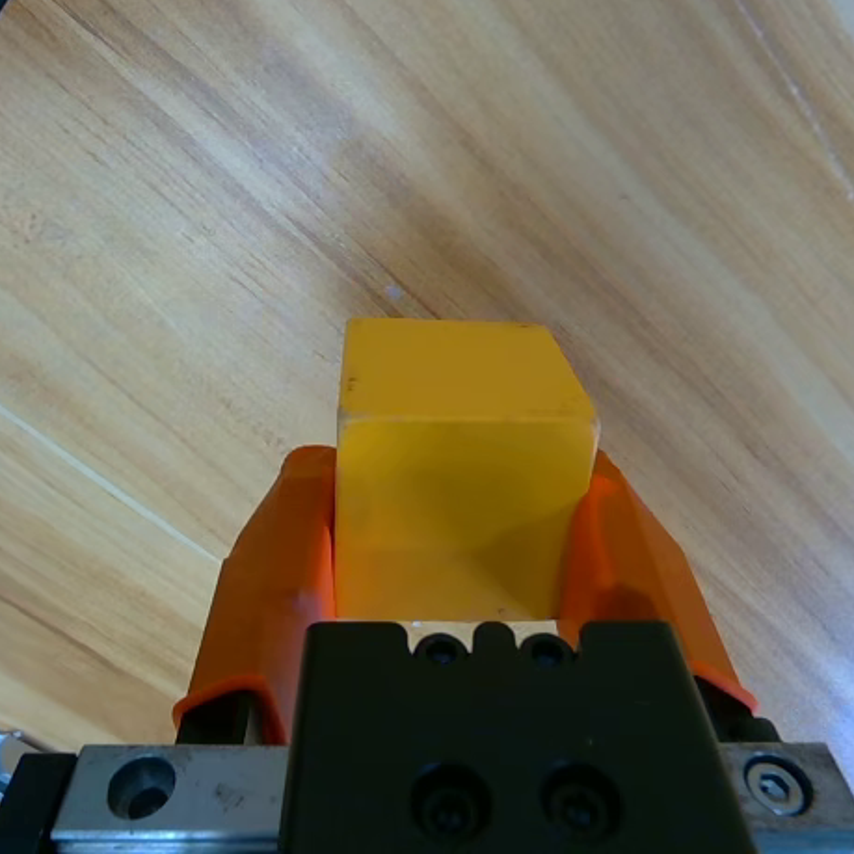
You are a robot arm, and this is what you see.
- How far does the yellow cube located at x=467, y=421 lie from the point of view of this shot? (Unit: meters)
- 0.113 m
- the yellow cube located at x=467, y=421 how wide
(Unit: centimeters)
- 4.1 cm
